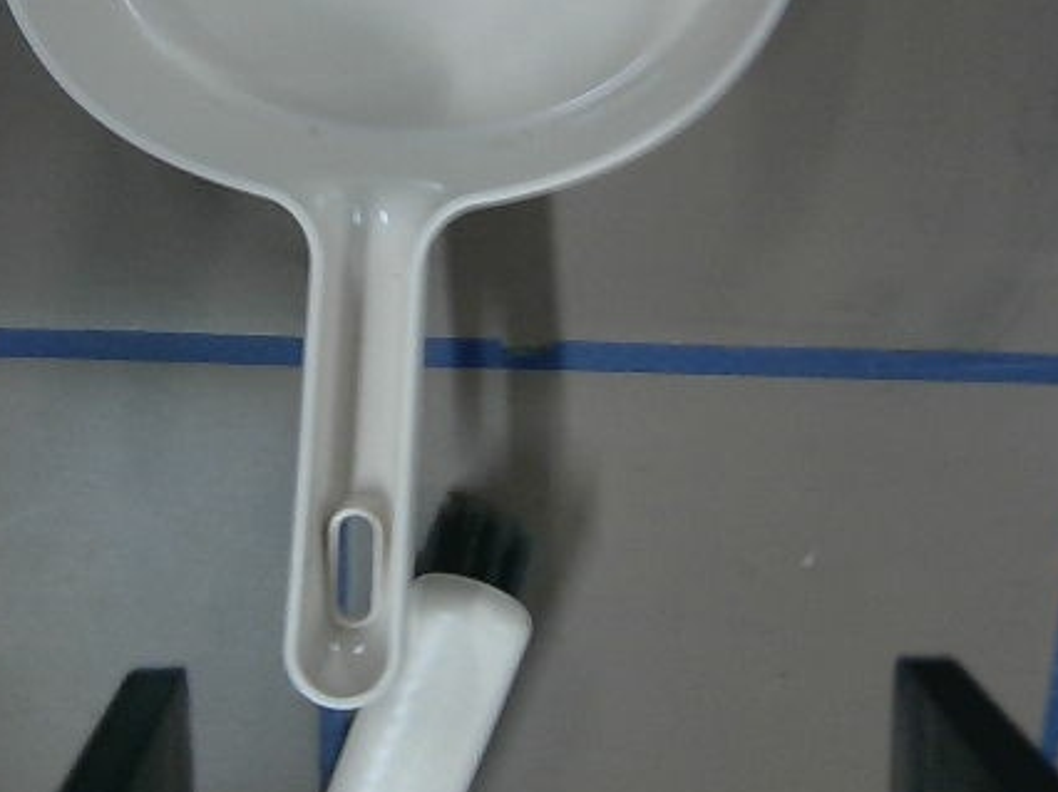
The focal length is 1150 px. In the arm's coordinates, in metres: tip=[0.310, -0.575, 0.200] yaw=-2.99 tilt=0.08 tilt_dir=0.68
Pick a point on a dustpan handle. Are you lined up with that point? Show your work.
Dustpan handle: pixel (351, 577)
Spot straight below the gripper: (538, 363)
Offset right in the picture ~ -0.051 m
Offset up in the picture ~ -0.045 m
Picture right, in the arm's axes = (cos(yaw), sin(yaw)) = (cos(-2.99), sin(-2.99)) = (-0.989, -0.151)
Picture up, in the arm's axes = (-sin(yaw), cos(yaw)) = (0.151, -0.989)
Move = offset right * picture right + offset up * picture up = -0.051 * (-0.989, -0.151) + (-0.045) * (0.151, -0.989) = (0.044, 0.052) m
New position = tip + move = (0.310, -0.575) + (0.044, 0.052) = (0.354, -0.523) m
Length of the move = sqrt(0.044**2 + 0.052**2) = 0.068 m
Lined up (within 0.02 m)? 0.068 >= 0.02, so no
